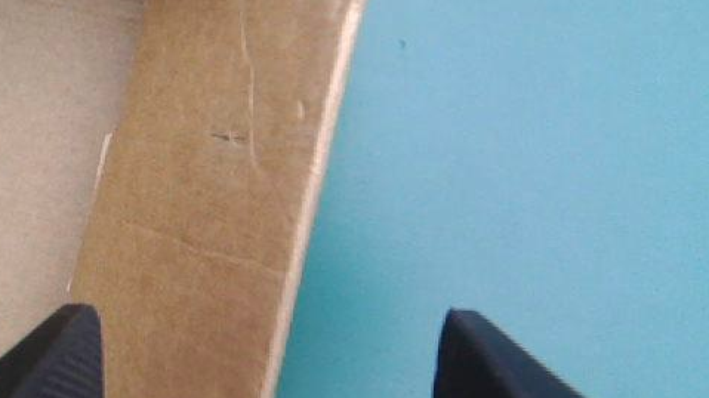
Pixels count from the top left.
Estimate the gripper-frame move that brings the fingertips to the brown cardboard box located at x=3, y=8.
Left: 10.1 cm, then up: 3.0 cm, then forward: 18.4 cm.

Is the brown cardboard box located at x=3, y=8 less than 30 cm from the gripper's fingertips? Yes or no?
Yes.

